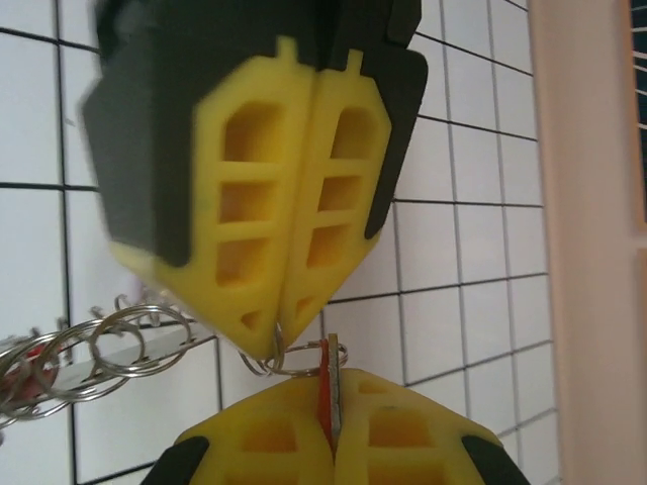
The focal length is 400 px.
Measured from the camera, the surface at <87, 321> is 10.4 inches away.
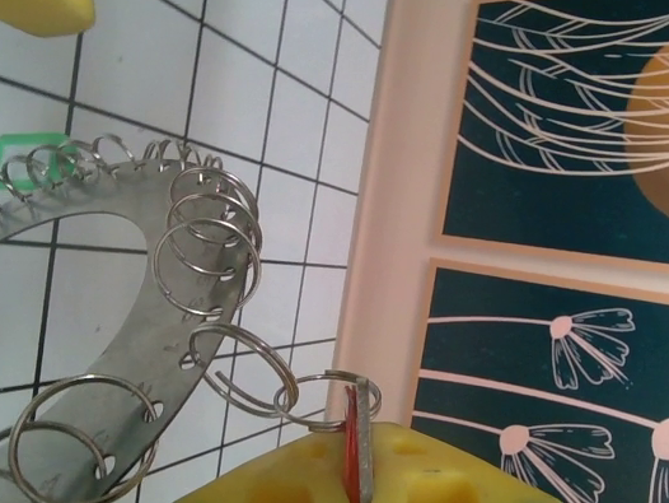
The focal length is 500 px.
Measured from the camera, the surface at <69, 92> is 13.8 inches away.
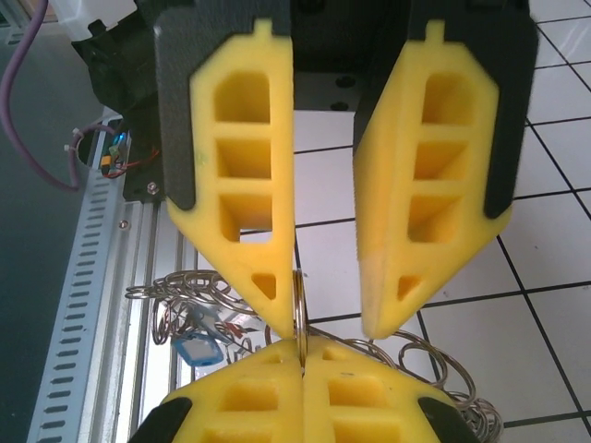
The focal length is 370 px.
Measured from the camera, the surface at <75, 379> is 12.0 inches away.
